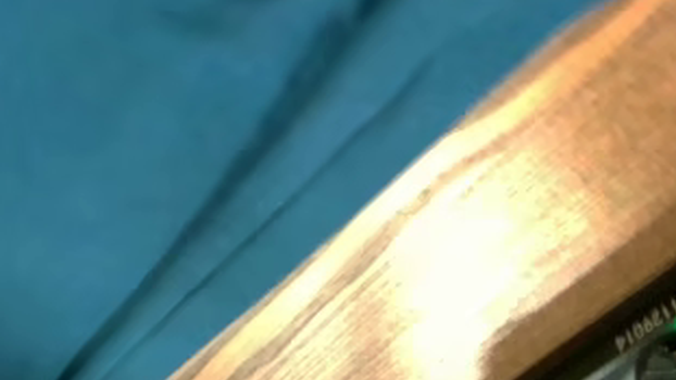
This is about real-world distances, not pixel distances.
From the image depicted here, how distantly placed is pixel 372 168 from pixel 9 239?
165 millimetres

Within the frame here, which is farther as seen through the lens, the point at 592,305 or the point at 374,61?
the point at 592,305

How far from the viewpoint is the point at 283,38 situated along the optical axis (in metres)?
0.234

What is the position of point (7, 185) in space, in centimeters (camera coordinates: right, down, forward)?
(-13.7, -0.2, 28.9)

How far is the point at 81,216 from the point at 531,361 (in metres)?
0.198

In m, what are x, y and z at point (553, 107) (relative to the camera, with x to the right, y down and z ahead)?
(0.073, -0.028, 0.241)

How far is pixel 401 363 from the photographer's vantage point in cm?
31.9

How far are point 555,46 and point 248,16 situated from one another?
10.2cm

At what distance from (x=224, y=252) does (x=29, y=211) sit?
8.5cm

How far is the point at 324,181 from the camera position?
263mm

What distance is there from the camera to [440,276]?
0.289 metres

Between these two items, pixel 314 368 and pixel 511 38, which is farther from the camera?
pixel 314 368

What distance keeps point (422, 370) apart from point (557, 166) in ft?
0.381

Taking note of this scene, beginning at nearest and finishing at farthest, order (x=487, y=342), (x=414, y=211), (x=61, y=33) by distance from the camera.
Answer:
(x=61, y=33) < (x=414, y=211) < (x=487, y=342)

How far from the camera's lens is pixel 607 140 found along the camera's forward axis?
246mm

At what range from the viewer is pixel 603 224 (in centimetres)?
26.5

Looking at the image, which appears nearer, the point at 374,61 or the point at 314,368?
the point at 374,61

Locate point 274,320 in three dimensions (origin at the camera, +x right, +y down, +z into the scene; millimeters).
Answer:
(-28, 56, 313)

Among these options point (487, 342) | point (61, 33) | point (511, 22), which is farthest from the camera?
point (487, 342)

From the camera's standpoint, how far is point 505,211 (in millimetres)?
267

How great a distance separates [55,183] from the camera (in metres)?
0.284

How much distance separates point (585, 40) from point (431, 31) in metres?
0.051

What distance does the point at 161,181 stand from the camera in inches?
10.88
